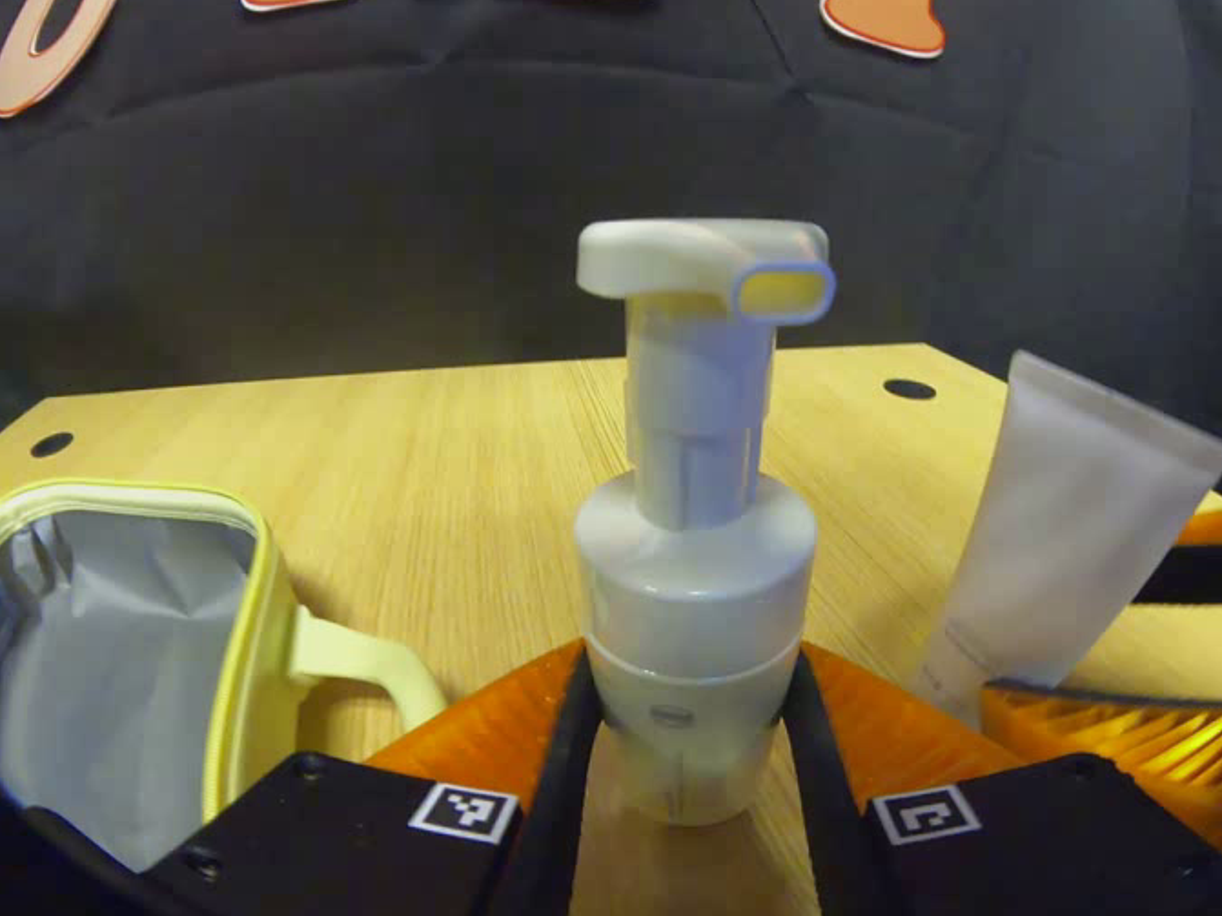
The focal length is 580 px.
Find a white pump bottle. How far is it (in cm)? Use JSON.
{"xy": [692, 527], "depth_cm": 9.3}
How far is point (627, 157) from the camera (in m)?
0.503
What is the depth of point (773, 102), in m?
0.513
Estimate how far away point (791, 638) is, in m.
0.099
